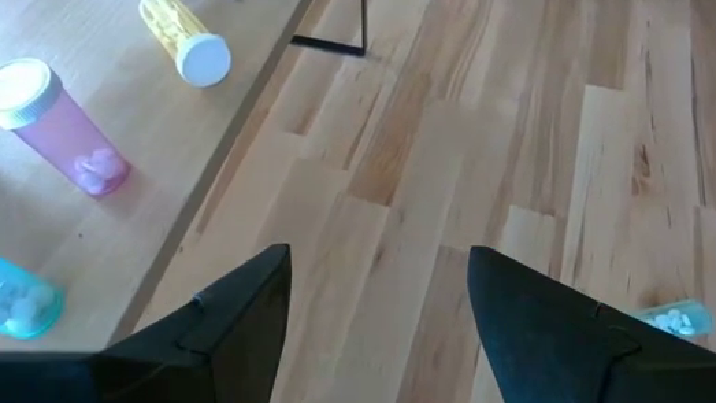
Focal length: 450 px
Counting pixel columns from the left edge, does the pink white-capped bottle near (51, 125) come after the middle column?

no

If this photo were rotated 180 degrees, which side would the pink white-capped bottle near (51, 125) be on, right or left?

right

